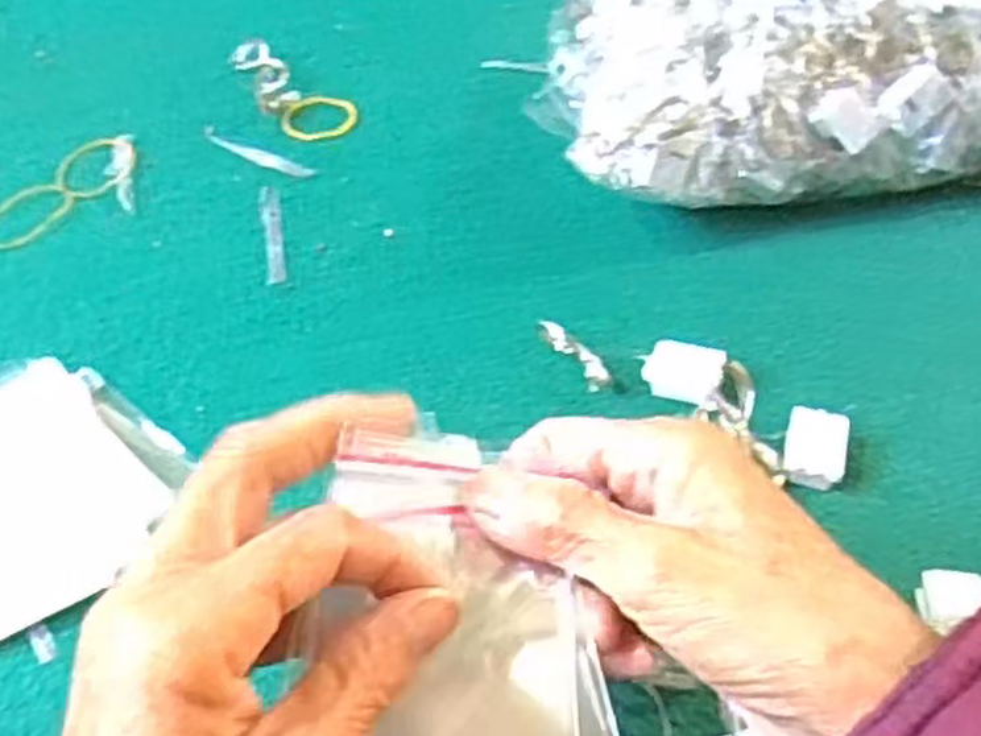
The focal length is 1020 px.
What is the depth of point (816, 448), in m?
0.360
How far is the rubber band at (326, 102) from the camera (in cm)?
53.5
